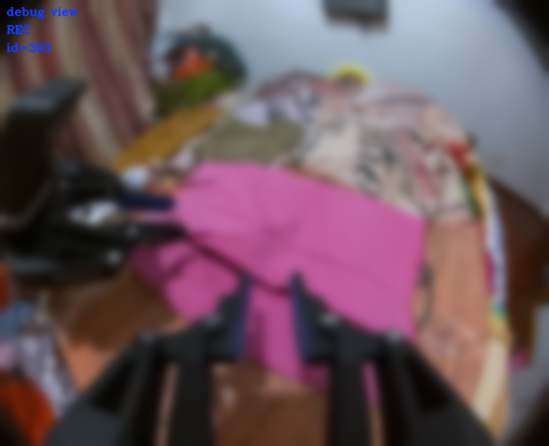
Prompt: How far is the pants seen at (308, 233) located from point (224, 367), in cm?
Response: 14.3

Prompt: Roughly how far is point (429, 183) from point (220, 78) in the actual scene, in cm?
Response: 168.7

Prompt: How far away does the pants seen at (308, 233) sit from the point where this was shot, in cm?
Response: 20.7

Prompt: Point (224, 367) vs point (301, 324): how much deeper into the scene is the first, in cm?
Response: 4.5

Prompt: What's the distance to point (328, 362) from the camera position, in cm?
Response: 6.6

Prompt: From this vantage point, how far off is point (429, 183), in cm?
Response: 30.3

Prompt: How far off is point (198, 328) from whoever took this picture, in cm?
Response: 7.2

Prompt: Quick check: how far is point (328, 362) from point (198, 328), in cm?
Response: 5.2

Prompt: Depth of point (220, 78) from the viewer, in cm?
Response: 136.0

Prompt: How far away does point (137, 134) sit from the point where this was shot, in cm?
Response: 136.9

